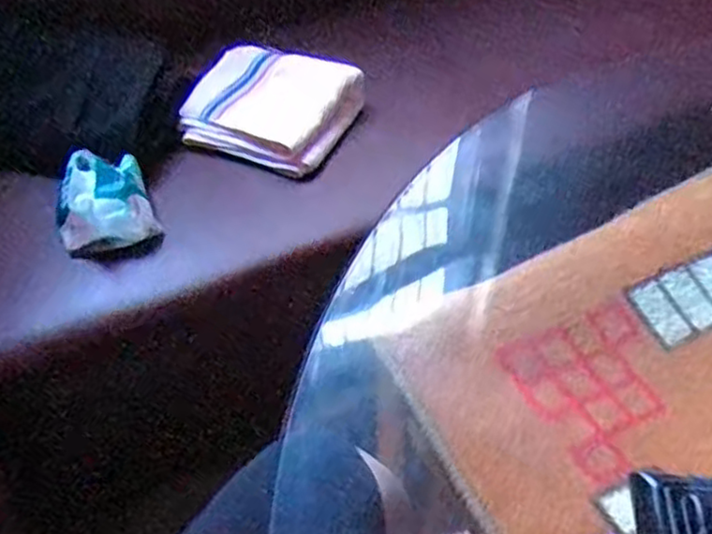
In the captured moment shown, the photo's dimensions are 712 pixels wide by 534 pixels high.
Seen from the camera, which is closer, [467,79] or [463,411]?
[463,411]

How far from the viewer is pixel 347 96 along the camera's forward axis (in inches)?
34.53

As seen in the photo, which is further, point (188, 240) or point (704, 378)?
point (188, 240)

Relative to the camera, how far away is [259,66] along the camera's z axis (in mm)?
901

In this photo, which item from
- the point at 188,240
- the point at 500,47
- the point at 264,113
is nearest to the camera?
the point at 188,240

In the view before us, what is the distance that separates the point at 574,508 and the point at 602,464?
32mm

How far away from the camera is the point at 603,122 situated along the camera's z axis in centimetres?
100.6

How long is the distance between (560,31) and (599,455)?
71.6 cm

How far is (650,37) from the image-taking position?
37.71 inches

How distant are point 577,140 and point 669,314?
0.61 metres

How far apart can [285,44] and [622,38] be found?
1.496ft

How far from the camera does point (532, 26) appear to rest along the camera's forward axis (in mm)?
951

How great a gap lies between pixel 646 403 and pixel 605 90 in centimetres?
68.4

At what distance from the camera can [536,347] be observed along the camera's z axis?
0.43 m

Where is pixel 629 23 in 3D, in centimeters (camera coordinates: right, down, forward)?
(36.8, -32.7, 94.9)

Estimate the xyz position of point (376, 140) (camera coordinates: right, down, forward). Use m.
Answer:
(0.025, -0.158, 0.887)

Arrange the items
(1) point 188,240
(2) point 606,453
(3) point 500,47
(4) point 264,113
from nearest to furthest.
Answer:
(2) point 606,453, (1) point 188,240, (4) point 264,113, (3) point 500,47

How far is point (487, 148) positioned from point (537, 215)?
5.18 inches

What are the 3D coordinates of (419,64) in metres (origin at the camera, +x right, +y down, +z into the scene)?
(0.090, -0.288, 1.003)

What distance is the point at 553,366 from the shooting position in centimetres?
42.7

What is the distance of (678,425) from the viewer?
0.41 m

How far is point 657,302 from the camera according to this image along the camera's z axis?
1.509ft
